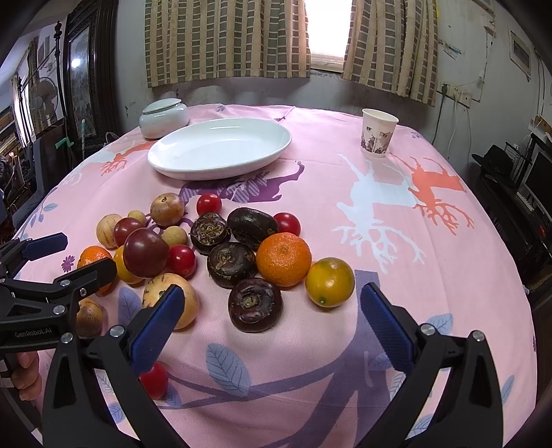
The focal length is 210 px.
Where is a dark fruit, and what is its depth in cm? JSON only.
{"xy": [230, 263], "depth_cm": 16.9}
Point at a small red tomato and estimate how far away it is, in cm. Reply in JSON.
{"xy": [288, 223], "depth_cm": 20.5}
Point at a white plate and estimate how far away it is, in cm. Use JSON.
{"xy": [223, 148], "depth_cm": 37.1}
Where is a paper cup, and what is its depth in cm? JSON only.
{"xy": [378, 125], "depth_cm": 31.4}
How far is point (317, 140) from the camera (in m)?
0.40
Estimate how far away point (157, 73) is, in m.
0.86
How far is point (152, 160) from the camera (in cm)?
28.9
